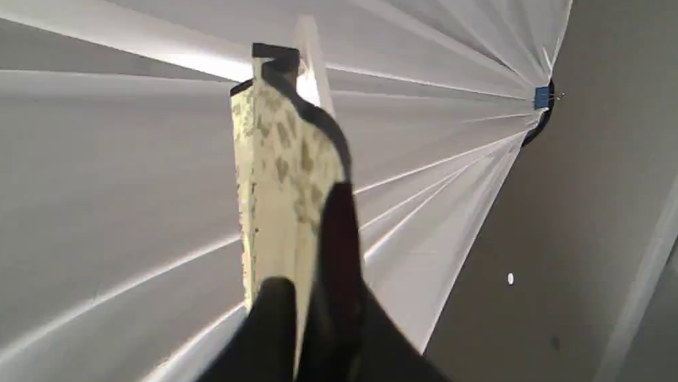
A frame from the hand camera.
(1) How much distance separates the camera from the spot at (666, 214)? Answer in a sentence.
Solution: The spot at (666, 214) lies at roughly 3.157 m from the camera.
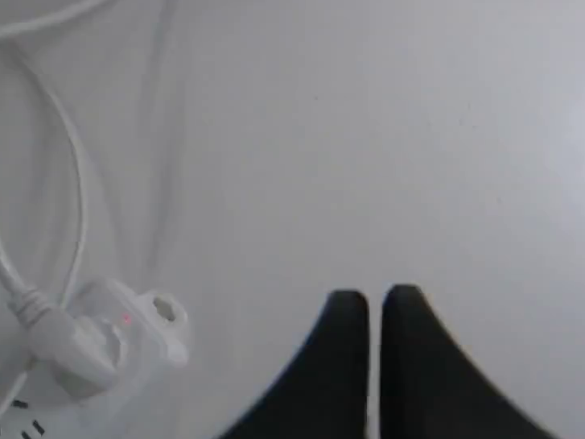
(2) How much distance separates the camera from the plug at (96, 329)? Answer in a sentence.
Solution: The plug at (96, 329) lies at roughly 0.346 m from the camera.
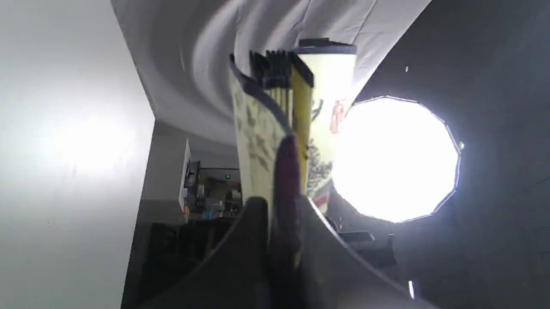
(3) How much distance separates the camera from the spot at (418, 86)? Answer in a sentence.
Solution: The spot at (418, 86) lies at roughly 4.691 m from the camera.
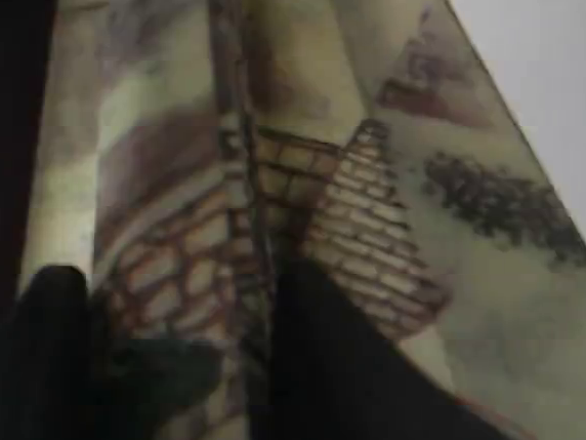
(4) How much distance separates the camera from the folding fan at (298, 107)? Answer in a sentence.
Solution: The folding fan at (298, 107) lies at roughly 0.131 m from the camera.
